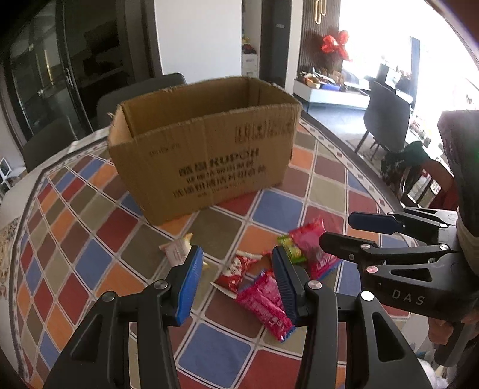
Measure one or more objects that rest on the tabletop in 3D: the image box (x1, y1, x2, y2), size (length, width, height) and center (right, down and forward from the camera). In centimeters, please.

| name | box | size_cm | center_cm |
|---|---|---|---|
| red candy wrapper | [214, 251, 262, 294] | [5.9, 2.9, 2.0] | [-0.1, 9.1, 20.9] |

